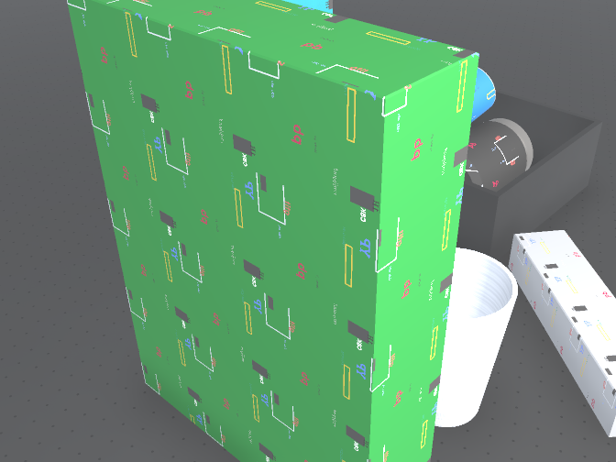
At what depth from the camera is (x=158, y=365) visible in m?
0.49

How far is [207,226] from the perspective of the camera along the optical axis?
368mm

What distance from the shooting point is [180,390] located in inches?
19.13

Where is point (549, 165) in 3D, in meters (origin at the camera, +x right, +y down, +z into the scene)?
(0.224, -0.061, 0.652)

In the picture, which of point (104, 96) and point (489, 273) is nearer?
point (104, 96)

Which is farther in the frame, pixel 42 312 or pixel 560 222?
pixel 560 222

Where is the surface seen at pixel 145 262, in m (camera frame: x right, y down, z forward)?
(-0.100, 0.019, 0.438)

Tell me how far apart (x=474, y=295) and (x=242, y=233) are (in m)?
0.21

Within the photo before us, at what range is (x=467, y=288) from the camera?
489mm

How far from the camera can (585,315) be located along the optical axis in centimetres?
52.4

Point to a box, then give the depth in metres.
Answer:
(595, 336), 0.505 metres

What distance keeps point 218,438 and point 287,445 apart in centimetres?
8.2

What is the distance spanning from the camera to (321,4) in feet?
1.92

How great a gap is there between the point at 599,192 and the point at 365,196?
548mm

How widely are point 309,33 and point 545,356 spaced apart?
35.0 centimetres

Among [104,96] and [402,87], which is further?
[104,96]

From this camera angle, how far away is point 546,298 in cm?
55.8

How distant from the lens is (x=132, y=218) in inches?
16.72
